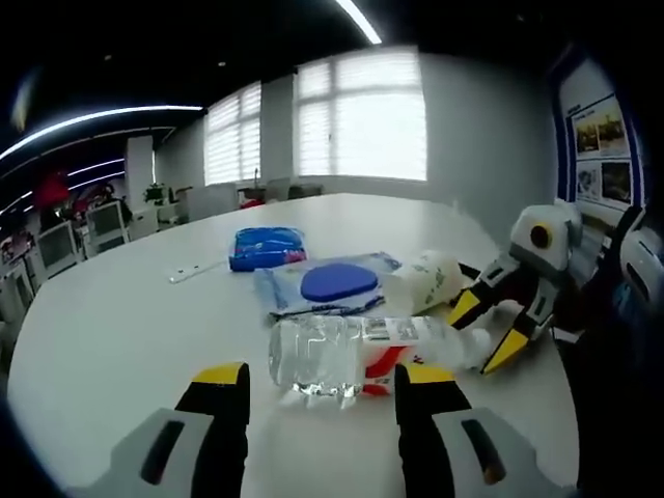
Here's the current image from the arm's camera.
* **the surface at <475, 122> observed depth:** 1482 millimeters
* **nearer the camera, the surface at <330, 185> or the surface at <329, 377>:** the surface at <329, 377>
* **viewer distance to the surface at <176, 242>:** 555 millimeters
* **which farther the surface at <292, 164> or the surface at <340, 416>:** the surface at <292, 164>
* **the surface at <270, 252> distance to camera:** 358 millimeters
